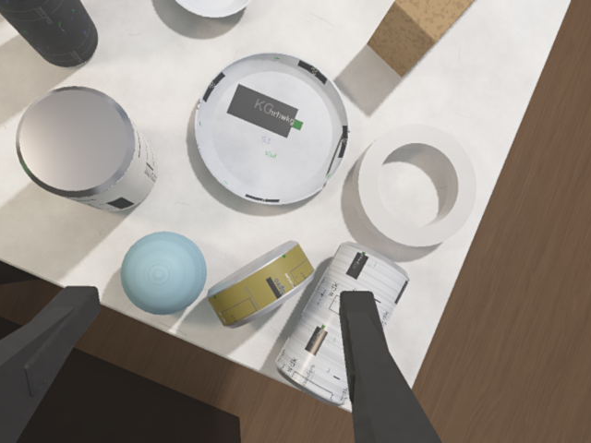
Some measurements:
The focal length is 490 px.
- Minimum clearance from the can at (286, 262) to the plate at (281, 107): 3.5 cm
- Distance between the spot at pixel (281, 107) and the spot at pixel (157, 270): 18.7 cm
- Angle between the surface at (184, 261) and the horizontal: 38 deg
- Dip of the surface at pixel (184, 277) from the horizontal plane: 34 deg
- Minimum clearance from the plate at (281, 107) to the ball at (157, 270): 5.5 cm
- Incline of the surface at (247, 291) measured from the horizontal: 17 deg
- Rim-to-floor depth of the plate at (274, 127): 1.3 cm
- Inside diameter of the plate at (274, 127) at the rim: 13.4 cm
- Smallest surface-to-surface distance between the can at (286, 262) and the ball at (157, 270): 0.5 cm
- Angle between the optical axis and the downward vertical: 8 deg
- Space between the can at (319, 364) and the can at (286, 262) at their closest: 1.0 cm
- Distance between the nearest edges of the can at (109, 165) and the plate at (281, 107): 3.7 cm
